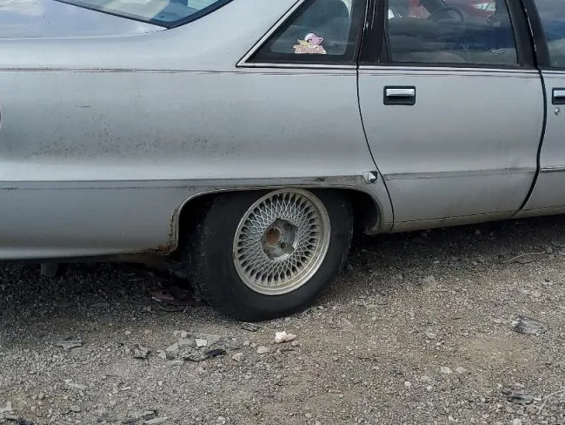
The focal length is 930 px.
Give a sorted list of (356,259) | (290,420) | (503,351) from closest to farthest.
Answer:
(290,420) → (503,351) → (356,259)

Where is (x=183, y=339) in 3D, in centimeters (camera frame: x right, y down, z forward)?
(-38, 49, 369)

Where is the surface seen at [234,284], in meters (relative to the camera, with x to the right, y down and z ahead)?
(-0.19, 0.28, 3.69)

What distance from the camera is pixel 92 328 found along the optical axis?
3.74 meters

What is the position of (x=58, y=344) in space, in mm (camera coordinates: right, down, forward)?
(-848, 498, 3605)

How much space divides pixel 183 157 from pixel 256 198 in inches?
15.0

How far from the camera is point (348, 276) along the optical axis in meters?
4.43

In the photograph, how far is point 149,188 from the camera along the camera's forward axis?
3335 mm

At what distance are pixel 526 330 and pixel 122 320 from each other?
170cm

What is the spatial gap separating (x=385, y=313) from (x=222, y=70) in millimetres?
1344

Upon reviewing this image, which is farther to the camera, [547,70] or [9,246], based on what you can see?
[547,70]

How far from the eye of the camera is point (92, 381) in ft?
11.0

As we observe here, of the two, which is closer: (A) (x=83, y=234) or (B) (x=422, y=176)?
(A) (x=83, y=234)

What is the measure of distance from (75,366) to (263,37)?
1390mm

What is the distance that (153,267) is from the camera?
13.3 feet

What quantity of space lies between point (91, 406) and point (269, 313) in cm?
91

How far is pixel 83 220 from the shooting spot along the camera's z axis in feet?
10.8

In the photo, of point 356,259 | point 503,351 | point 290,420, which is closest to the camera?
point 290,420

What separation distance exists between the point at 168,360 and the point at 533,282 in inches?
75.6

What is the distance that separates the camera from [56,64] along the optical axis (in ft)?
10.2

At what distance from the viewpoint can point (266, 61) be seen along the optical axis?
3.49 m

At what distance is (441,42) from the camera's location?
13.1ft
